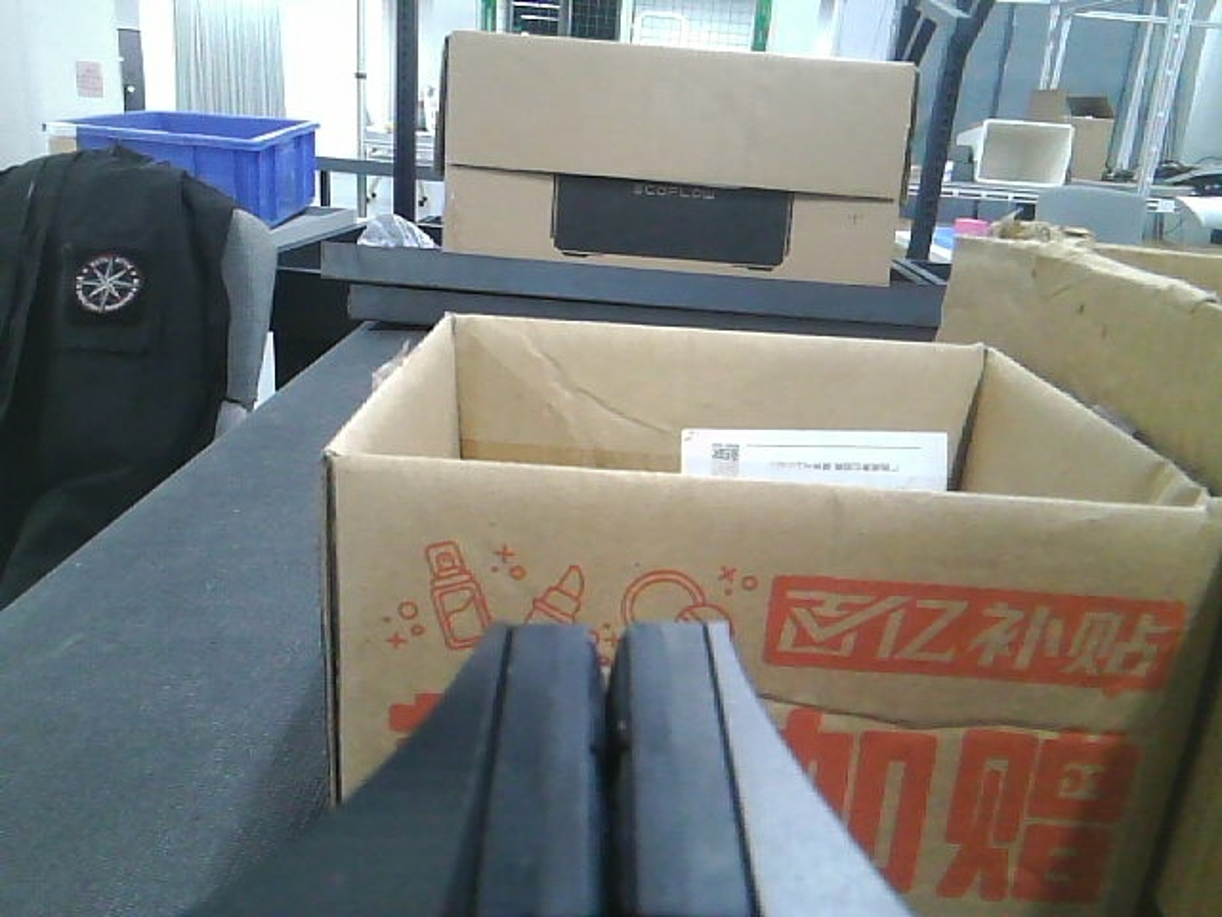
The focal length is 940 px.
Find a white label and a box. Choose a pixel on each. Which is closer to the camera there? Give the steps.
White label: at (905, 459), depth ~ 34.3 cm
Box: at (663, 157), depth ~ 94.1 cm
Comparison: 34.3 < 94.1
Closer to the camera: white label
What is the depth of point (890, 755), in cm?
23.4
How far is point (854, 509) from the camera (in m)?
0.216
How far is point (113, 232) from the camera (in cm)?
105.4
